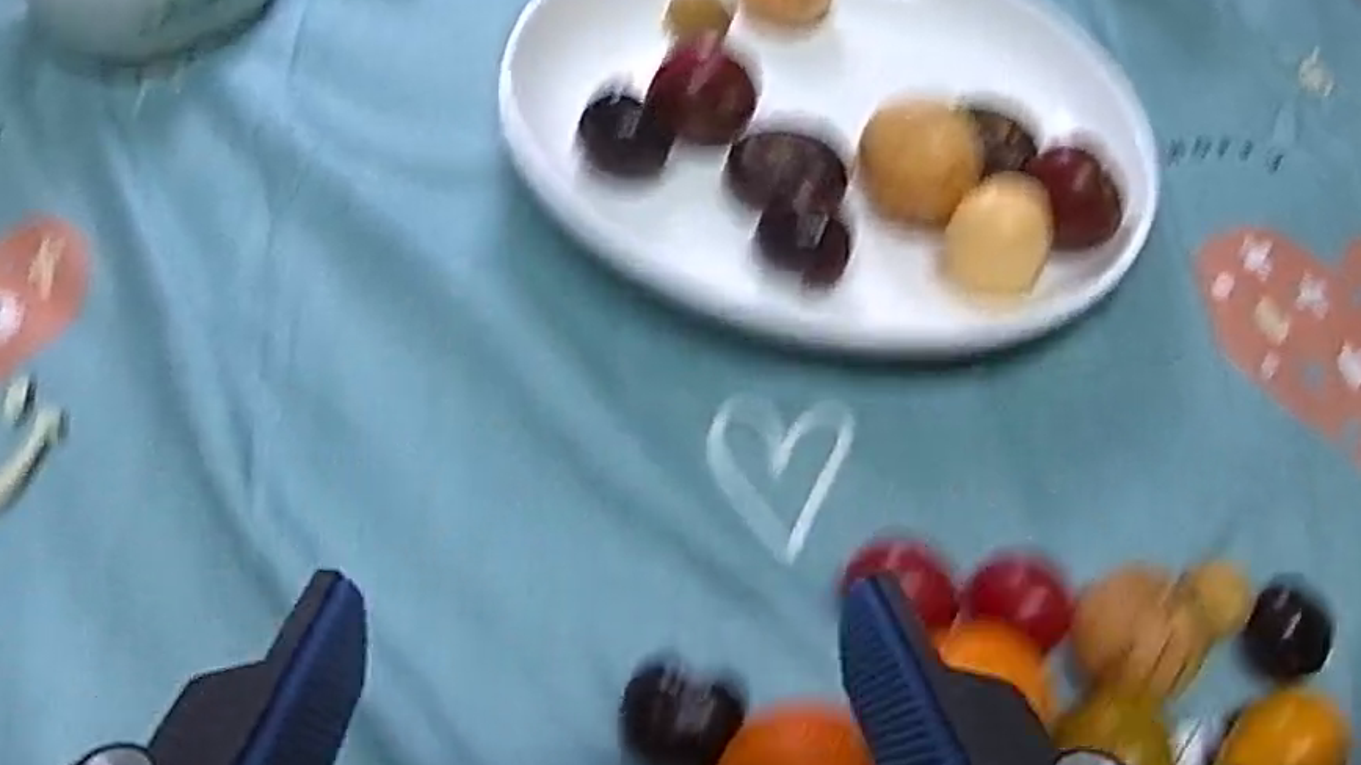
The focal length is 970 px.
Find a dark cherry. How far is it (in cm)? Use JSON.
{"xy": [629, 138], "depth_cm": 33.3}
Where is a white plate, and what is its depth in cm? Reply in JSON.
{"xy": [925, 19], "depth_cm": 41.0}
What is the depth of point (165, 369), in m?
0.30
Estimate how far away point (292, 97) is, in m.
0.38
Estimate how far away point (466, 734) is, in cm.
23.2
